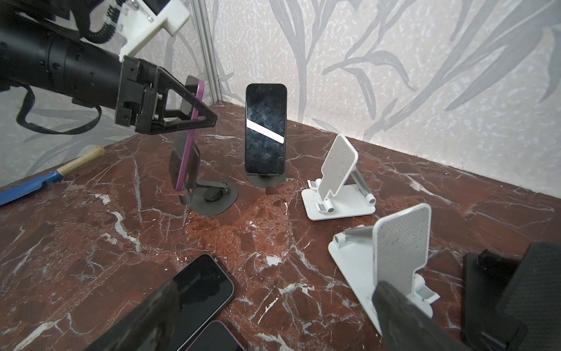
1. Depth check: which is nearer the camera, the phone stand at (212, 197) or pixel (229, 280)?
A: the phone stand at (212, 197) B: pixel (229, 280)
B
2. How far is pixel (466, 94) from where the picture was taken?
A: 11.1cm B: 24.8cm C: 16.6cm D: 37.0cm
D
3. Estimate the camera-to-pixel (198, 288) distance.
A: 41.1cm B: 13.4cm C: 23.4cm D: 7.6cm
C
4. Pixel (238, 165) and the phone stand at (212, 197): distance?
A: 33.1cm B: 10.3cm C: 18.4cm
B
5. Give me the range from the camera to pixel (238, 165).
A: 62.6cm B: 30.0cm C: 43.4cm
C
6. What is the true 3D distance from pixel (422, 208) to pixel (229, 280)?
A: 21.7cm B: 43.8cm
A
